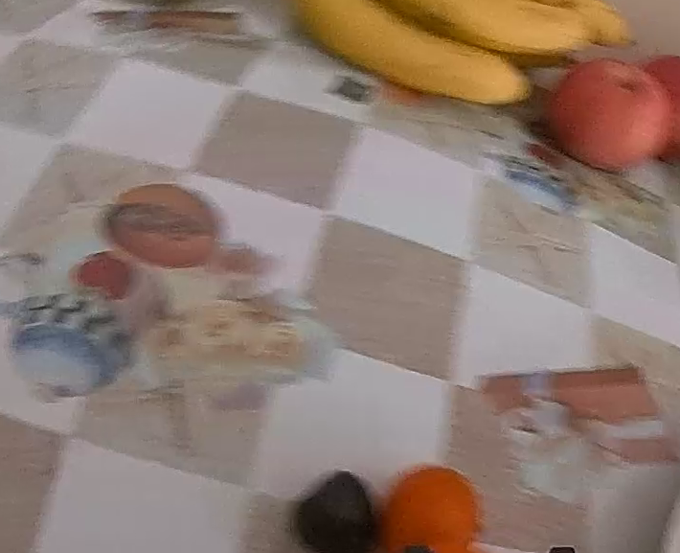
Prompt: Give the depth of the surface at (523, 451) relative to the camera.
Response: 0.215 m

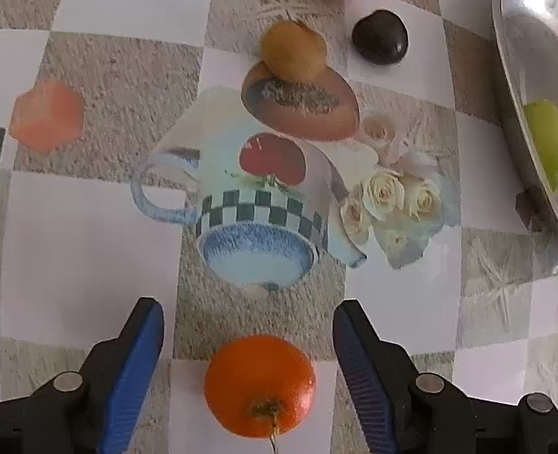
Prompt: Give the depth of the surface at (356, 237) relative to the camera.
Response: 0.160 m

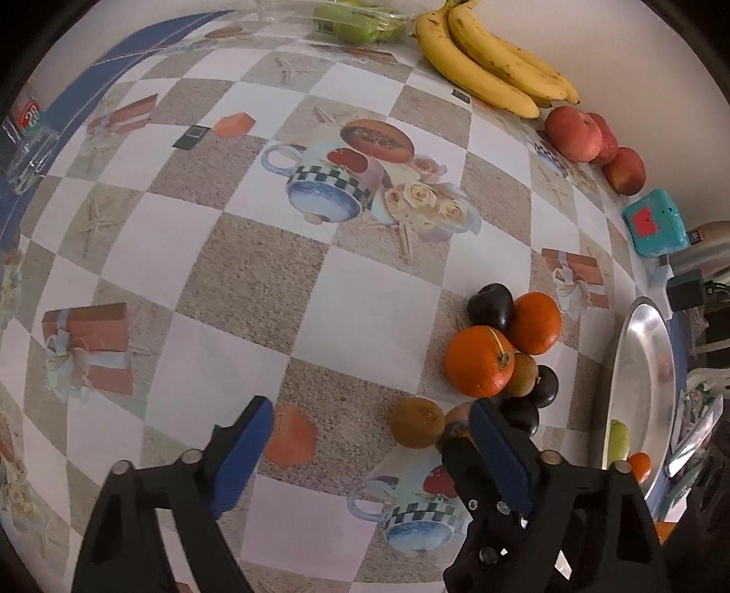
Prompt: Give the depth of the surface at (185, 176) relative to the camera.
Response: 0.130 m

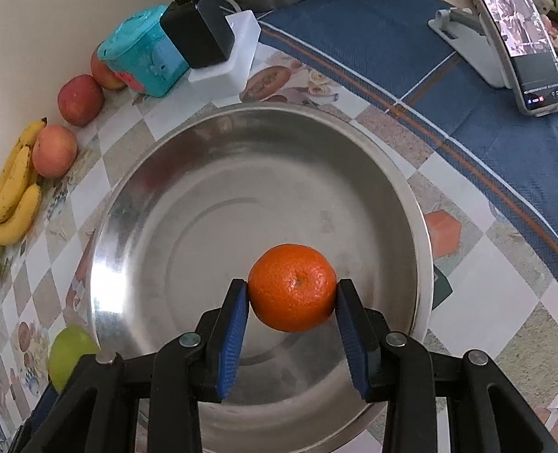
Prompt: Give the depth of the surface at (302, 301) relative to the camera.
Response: 0.109 m

